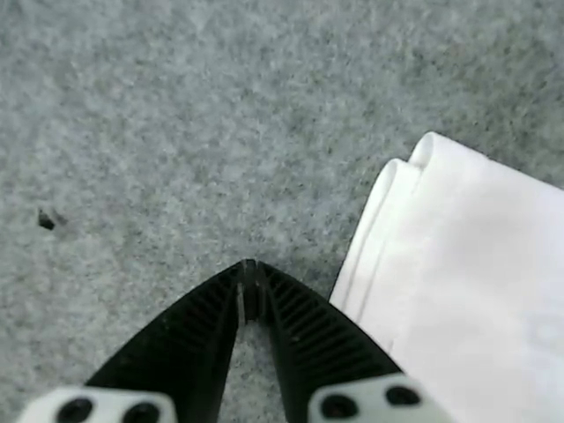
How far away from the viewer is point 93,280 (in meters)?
0.124

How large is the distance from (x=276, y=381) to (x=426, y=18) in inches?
4.69

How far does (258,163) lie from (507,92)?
0.076m

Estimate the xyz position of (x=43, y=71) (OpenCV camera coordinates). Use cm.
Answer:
(-6.5, -3.8, 11.4)

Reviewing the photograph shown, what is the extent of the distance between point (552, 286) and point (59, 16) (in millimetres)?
166

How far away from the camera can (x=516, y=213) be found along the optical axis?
4.72 inches

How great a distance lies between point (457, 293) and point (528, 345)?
30 mm

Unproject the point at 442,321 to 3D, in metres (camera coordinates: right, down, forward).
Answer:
(0.053, 0.036, 0.125)

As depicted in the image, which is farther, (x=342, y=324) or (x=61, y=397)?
(x=342, y=324)

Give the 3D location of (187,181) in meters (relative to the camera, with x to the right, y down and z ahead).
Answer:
(-0.025, -0.007, 0.120)

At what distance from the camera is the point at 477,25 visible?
0.115 m

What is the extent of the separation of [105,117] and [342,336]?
8.8 centimetres

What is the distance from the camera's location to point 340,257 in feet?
0.409

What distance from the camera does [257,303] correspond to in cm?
11.9

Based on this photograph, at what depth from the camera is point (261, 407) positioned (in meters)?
0.132

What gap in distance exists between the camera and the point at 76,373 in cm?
12.8

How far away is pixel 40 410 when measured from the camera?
69 millimetres

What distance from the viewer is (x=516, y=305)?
12.5cm

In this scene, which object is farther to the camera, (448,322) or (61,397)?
(448,322)

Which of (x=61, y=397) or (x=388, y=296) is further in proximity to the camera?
(x=388, y=296)

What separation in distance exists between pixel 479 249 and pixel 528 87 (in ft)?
0.164
